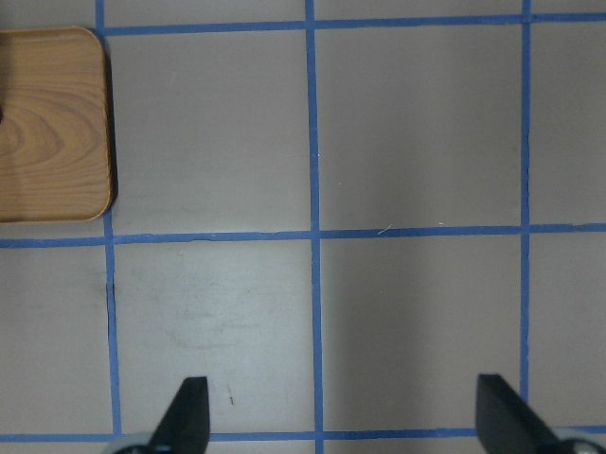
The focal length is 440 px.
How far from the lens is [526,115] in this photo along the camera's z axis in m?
0.499

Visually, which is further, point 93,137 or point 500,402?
point 93,137

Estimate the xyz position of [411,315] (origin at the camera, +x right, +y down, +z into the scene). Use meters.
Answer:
(0.122, 0.104, 0.511)

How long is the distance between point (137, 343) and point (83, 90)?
302mm

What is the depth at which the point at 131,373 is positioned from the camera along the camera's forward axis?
20.48 inches

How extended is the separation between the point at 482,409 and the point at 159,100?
475 mm

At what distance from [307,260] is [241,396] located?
0.180m

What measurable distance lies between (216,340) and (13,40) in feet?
1.379

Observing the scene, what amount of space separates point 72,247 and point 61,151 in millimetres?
112

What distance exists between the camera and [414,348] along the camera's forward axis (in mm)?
513

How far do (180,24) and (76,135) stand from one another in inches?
6.93

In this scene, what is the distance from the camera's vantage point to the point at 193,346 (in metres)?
0.518

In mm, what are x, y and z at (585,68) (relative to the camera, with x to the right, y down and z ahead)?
(317, -180, 495)

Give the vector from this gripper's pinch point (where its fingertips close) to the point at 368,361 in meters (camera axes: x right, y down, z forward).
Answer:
(0.061, 0.101, 0.354)

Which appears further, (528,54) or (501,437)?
(528,54)

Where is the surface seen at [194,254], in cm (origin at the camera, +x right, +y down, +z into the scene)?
(-13.2, 3.3, 51.3)

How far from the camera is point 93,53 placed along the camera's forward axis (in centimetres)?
50.1

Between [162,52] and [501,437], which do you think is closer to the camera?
[501,437]

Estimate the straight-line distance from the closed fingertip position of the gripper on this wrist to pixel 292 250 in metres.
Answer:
0.353

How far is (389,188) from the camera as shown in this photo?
0.505 m

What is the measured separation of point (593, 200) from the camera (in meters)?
0.502

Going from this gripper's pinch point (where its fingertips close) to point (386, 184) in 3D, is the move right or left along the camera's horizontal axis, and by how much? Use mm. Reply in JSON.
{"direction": "right", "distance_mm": 80}

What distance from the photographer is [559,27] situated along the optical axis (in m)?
0.494

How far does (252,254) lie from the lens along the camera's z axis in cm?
51.1

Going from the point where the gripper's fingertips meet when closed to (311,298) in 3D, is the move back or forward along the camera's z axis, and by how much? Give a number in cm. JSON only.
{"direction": "forward", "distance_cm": 35.2}
